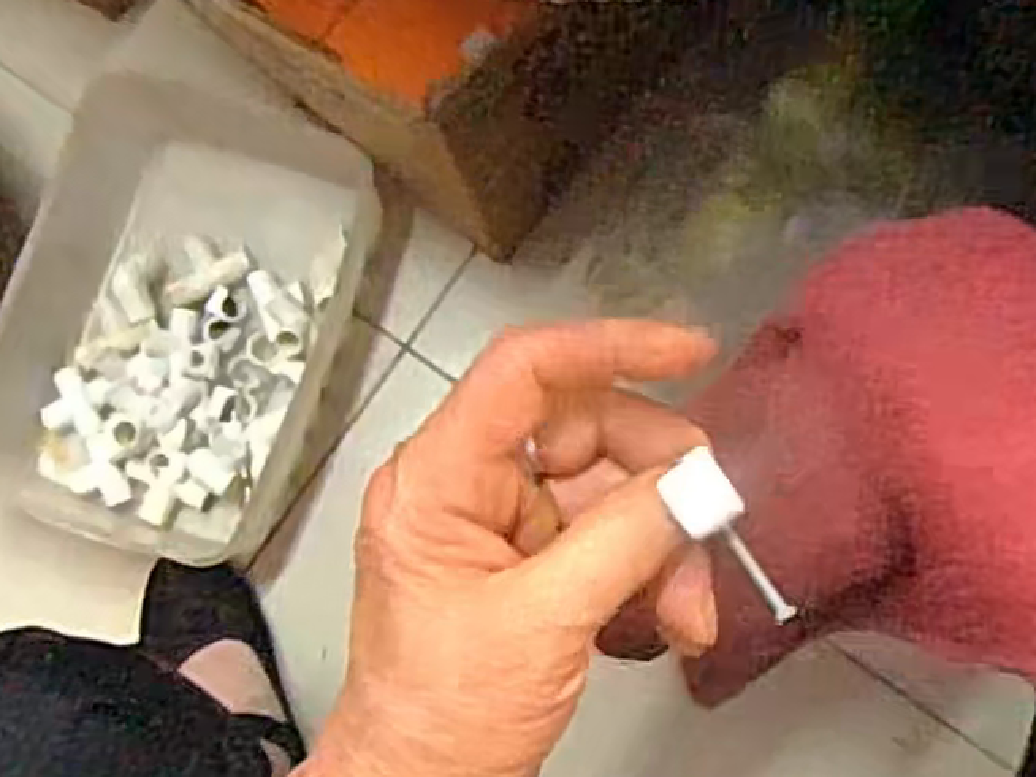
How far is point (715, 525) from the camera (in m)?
0.267
